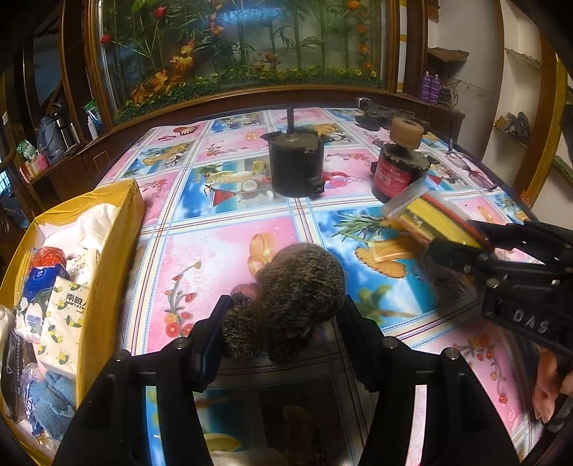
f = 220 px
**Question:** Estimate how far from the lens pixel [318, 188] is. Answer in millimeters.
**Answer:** 218

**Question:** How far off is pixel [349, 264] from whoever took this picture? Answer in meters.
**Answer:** 0.173

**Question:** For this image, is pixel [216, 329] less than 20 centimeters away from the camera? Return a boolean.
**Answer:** true

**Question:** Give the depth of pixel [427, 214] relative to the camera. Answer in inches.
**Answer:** 5.5

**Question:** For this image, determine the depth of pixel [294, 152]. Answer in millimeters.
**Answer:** 197

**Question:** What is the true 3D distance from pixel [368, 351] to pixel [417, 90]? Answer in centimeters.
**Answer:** 170.1

